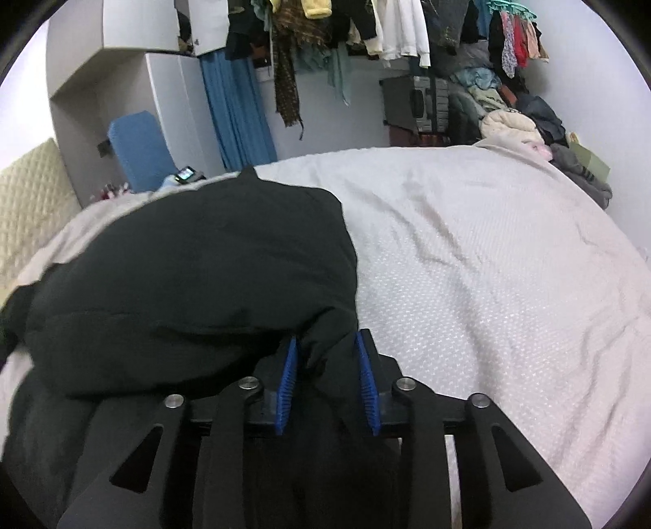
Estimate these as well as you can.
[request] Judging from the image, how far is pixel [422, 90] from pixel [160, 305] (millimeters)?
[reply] ~1711 mm
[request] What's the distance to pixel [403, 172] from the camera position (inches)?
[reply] ~18.7 in
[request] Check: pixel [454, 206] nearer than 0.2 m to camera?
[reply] no
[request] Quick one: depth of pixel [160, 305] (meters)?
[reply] ~0.117 m
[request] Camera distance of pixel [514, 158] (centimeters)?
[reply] ~52.3 cm
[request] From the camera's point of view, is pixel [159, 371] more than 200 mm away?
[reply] no
